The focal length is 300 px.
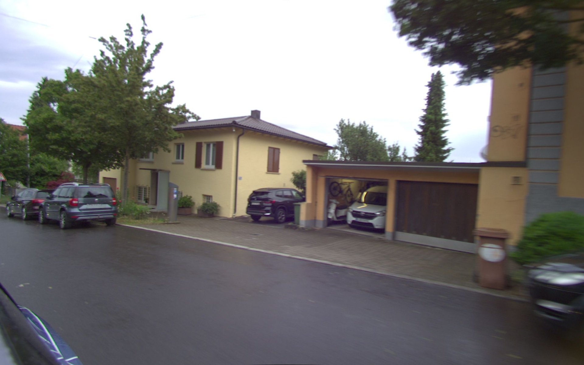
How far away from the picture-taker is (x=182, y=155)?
769 inches

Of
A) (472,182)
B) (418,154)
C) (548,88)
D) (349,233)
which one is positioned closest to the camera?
(548,88)

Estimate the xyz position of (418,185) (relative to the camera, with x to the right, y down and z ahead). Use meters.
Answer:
(4.52, 0.13, 10.44)

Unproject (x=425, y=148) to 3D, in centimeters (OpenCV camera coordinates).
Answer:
(974, -228, 2140)

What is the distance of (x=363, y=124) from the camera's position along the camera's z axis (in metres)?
22.0

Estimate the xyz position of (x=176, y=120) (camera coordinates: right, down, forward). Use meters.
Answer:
(-5.43, -2.88, 14.85)

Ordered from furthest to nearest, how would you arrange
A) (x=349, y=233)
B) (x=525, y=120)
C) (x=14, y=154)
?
(x=14, y=154), (x=349, y=233), (x=525, y=120)

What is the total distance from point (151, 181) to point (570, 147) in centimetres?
2098

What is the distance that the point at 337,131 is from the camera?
23026mm

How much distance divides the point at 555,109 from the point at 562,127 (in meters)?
0.48

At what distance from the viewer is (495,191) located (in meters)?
8.13

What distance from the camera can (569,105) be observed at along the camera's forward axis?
23.8 feet

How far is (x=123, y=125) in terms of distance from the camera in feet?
45.9

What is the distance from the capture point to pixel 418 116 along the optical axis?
21945 millimetres

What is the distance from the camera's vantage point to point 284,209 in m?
14.6

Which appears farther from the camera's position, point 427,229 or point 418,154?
point 418,154

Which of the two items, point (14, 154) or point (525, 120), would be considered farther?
point (14, 154)

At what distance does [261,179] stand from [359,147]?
282 inches

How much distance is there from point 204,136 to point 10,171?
84.4 feet

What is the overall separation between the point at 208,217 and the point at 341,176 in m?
7.91

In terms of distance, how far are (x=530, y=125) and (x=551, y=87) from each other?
1.07 m

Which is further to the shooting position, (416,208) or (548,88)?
(416,208)

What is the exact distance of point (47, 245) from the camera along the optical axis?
776 cm
